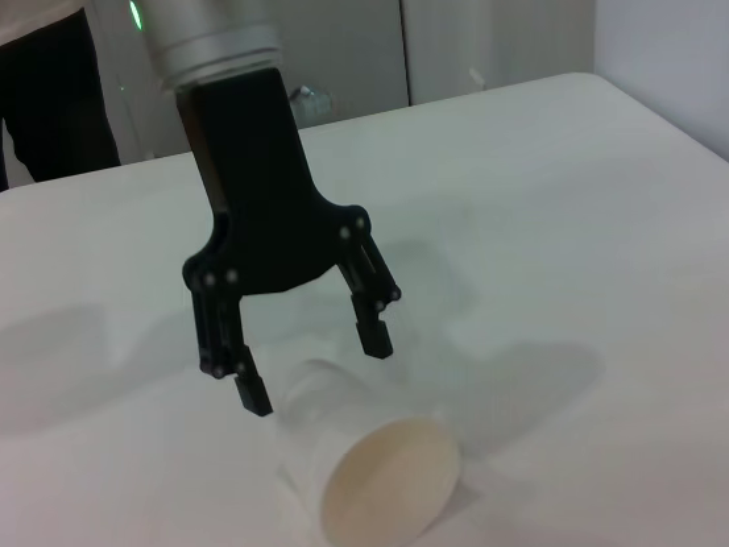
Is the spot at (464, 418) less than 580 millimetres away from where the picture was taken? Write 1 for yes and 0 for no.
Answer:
1
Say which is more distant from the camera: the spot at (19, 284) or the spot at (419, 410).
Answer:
the spot at (19, 284)
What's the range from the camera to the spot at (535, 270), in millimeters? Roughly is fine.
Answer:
approx. 553 millimetres
